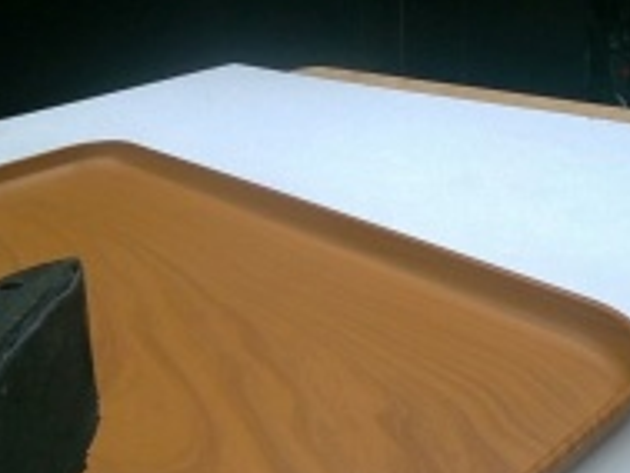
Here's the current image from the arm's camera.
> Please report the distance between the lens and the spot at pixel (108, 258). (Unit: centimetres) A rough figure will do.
32 cm
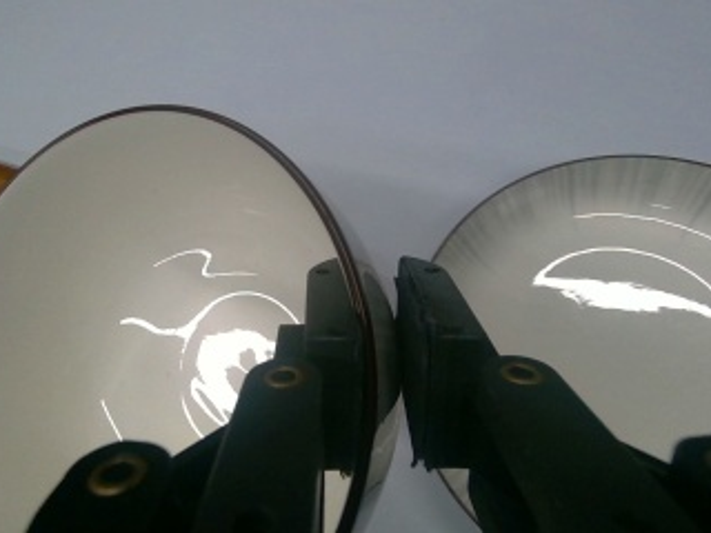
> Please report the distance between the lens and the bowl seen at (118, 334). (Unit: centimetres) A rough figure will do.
12 cm
